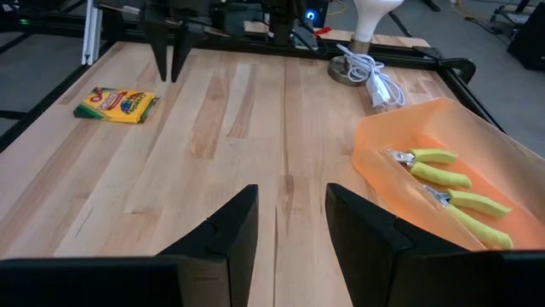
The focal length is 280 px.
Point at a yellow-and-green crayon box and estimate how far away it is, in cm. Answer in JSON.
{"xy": [112, 105], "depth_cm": 43.1}
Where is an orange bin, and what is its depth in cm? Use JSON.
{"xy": [436, 124], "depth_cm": 43.6}
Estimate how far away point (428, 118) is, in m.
0.43
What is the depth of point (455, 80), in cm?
57.5
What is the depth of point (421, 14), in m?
3.46
